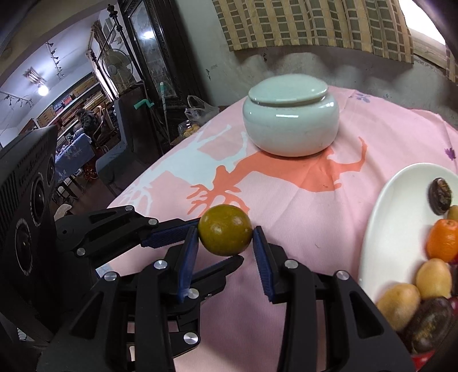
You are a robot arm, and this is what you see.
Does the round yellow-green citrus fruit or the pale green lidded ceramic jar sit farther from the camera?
the pale green lidded ceramic jar
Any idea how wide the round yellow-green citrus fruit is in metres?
roughly 0.037 meters
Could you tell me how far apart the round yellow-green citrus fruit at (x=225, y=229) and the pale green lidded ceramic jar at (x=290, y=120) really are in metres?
roughly 0.139 meters
